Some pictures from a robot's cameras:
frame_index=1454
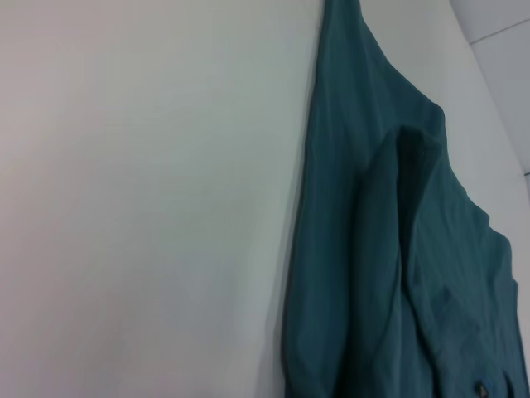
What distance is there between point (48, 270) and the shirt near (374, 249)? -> 18.2 cm.
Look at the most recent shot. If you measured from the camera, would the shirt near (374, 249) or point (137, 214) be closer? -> Point (137, 214).
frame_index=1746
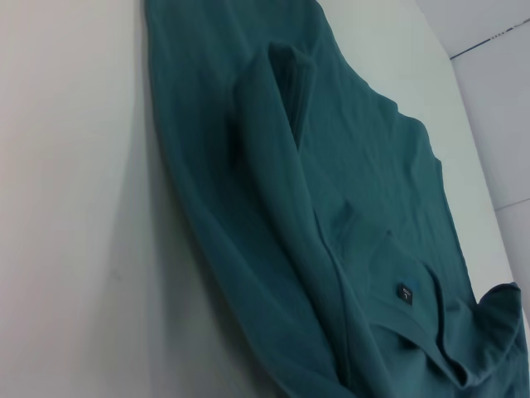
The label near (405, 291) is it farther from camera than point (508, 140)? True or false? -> False.
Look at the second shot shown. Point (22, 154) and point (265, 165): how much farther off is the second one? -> 8.5 cm.
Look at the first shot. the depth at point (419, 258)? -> 40.0 cm.
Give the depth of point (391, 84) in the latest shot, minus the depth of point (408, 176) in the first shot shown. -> 34.2 cm.
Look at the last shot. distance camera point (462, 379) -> 42.5 cm.
